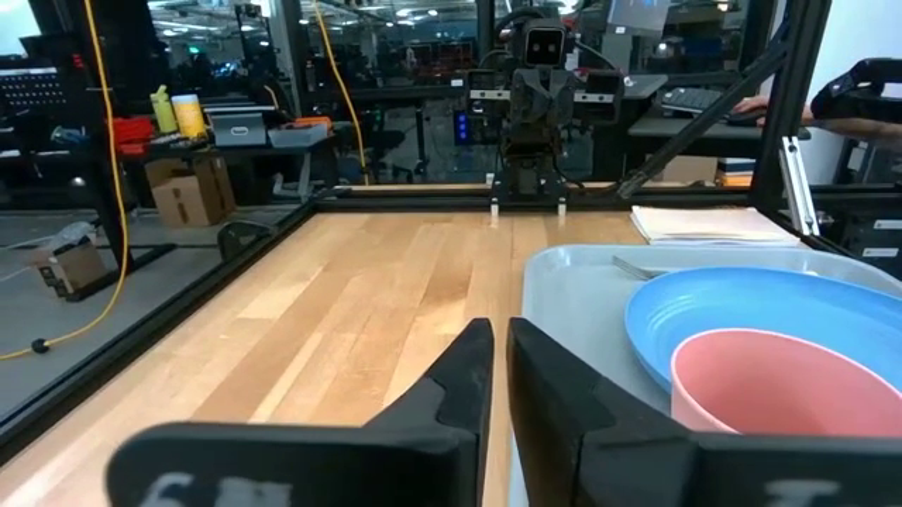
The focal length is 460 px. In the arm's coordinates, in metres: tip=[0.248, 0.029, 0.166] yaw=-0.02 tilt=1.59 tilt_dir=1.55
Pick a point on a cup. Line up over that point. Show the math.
Cup: at (765, 385)
Spot straight below the gripper: below the image
Gap right in the image ≈ 0.141 m
Gap up in the image ≈ 0.094 m
Image right, in the arm's axes = (cos(yaw), sin(yaw)) = (cos(-0.02), sin(-0.02)) = (1.000, -0.020)
Image up, in the arm's axes = (-sin(yaw), cos(yaw)) = (0.020, 1.000)
Move = gap right × image right + gap up × image up = 0.141 × (1.000, -0.020) + 0.094 × (0.020, 1.000) = (0.143, 0.091) m
Goal = tip + move = (0.248, 0.029) + (0.143, 0.091) = (0.391, 0.120) m
Length of the move = √(0.143² + 0.091²) = 0.169 m
Lined up to begin with (within 0.02 m)? 0.169 ≥ 0.02, so no
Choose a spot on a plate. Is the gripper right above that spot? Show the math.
Plate: at (809, 307)
Spot straight below the gripper: below the image
Gap right in the image ≈ 0.311 m
Gap up in the image ≈ 0.281 m
Image right, in the arm's axes = (cos(yaw), sin(yaw)) = (cos(-0.02), sin(-0.02)) = (1.000, -0.020)
Image up, in the arm's axes = (-sin(yaw), cos(yaw)) = (0.020, 1.000)
Move = gap right × image right + gap up × image up = 0.311 × (1.000, -0.020) + 0.281 × (0.020, 1.000) = (0.317, 0.275) m
Goal = tip + move = (0.248, 0.029) + (0.317, 0.275) = (0.565, 0.304) m
Length of the move = √(0.317² + 0.275²) = 0.420 m
Lined up (within 0.02 m)? 0.420 ≥ 0.02, so no
